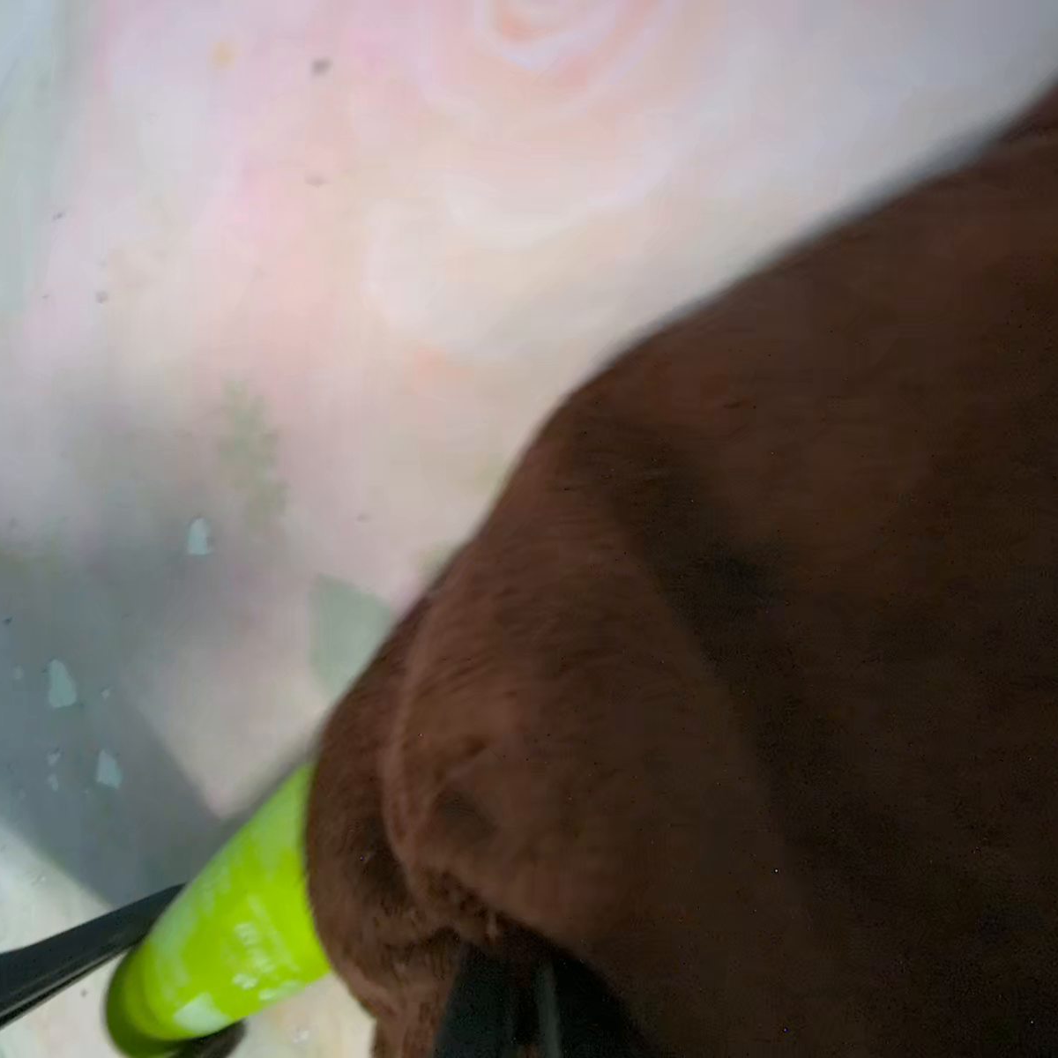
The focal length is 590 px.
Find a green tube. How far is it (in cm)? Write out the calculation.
Location: (229, 953)
Opposite edges: (190, 883), (301, 989)
Apparent span = √((301 − 190)² + (989 − 883)²) = 153 px
Physical span ≈ 3.5 cm
Distance from the camera = focal length × physical span ÷ apparent span = 590 × 3.5 ÷ 153 = 13.5 cm
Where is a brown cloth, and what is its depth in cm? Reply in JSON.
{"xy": [852, 714], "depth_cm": 7.9}
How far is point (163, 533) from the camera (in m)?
0.173
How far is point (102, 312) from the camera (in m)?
0.176
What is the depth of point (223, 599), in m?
0.161
